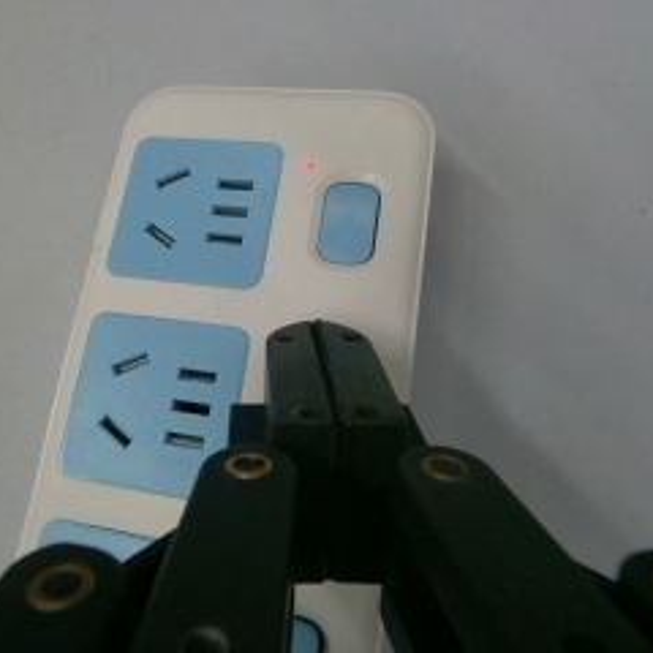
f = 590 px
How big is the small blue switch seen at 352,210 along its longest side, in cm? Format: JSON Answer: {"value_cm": 1.7}
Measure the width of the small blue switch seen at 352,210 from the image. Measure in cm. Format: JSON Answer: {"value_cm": 1.1}
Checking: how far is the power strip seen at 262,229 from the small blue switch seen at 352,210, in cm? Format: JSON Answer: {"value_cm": 1.9}
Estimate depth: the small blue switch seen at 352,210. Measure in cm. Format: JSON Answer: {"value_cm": 12.0}
